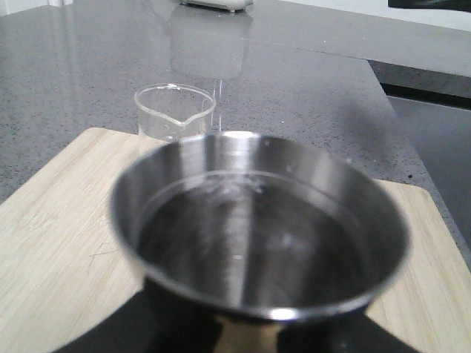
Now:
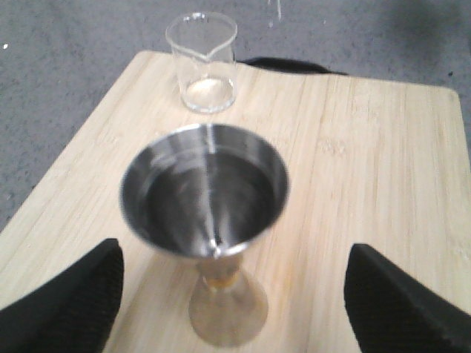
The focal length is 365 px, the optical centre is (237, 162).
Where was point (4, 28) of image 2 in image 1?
out of view
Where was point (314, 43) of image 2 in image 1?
hidden
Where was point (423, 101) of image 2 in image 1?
[399, 197]
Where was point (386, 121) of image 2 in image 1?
hidden
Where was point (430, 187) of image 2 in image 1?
[435, 289]
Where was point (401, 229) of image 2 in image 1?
[420, 342]
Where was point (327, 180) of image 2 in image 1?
hidden
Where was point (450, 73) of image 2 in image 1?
[410, 176]
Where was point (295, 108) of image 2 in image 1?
hidden
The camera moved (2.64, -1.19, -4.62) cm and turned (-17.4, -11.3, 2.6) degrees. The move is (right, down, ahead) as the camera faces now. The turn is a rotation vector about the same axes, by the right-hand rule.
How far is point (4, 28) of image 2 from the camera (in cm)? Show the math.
Same point in image 1: out of view, so can't triangulate
Depth: about 41.1 cm
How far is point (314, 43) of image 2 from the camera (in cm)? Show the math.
Same point in image 1: hidden, so can't triangulate
Depth: about 37.4 cm
